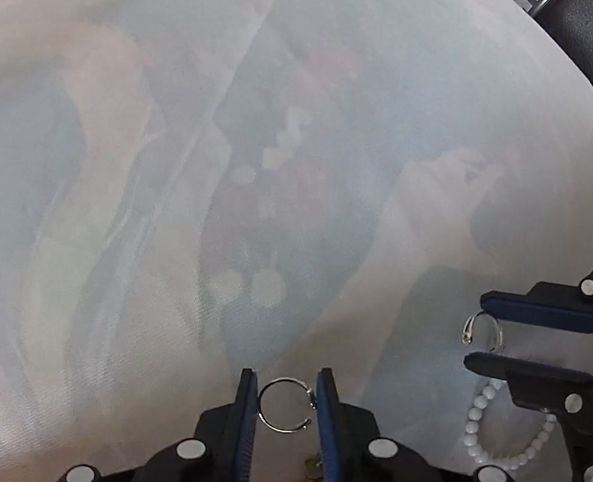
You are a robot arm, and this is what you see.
### How much farther away does point column 134, row 145 sit than point column 61, row 442?
4.4 cm

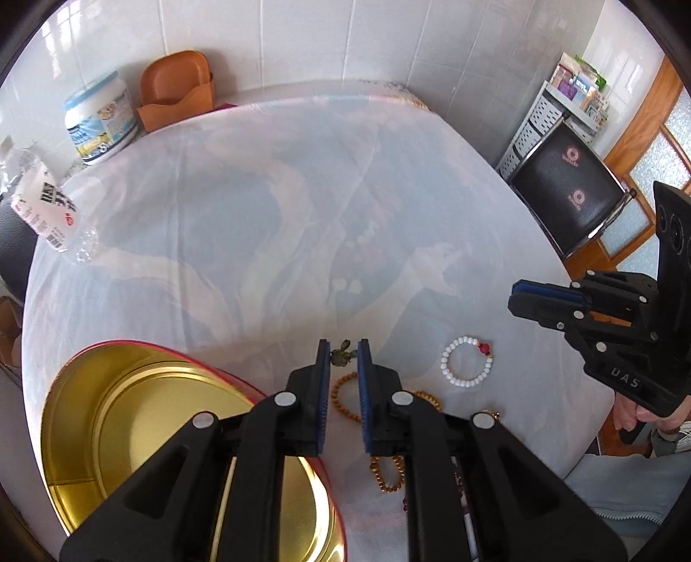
### How much farther away does point column 272, row 100 sit than point column 172, row 337?
19.3 cm

